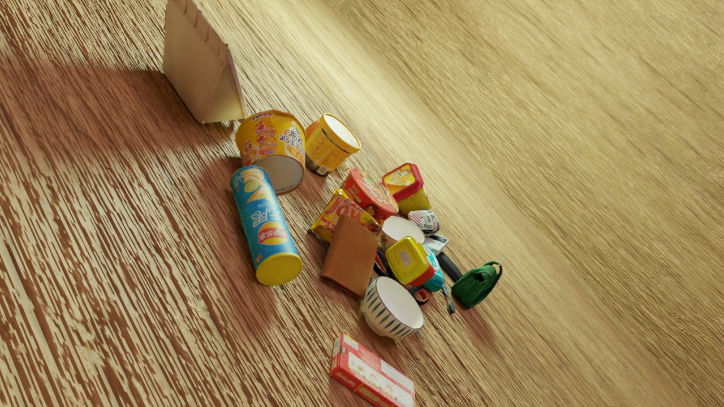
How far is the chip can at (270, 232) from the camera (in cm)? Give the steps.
Opposite edges: (244, 166), (283, 284)
Real size across the view ≈ 20.1 cm
Size in the image = √((283 - 244)² + (284 - 166)²) = 124 px
Focal length ≈ 520 px
Depth = focal length × real size / size in the image = 520 × 20.1 / 124 = 84.3 cm
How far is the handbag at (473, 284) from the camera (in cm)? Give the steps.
Opposite edges: (458, 301), (499, 262)
Real size across the view ≈ 14.1 cm
Size in the image = √((499 - 458)² + (301 - 262)²) = 57 px
Depth = focal length × real size / size in the image = 520 × 14.1 / 57 = 128.6 cm
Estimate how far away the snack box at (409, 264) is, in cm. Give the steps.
Opposite edges: (398, 240), (420, 285)
Real size across the view ≈ 10.5 cm
Size in the image = √((420 - 398)² + (285 - 240)²) = 50 px
Depth = focal length × real size / size in the image = 520 × 10.5 / 50 = 109.2 cm
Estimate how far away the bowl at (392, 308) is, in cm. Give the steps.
Opposite edges: (392, 278), (392, 338)
Real size across the view ≈ 10.7 cm
Size in the image = 338 - 278 = 60 px
Depth = focal length × real size / size in the image = 520 × 10.7 / 60 = 92.7 cm
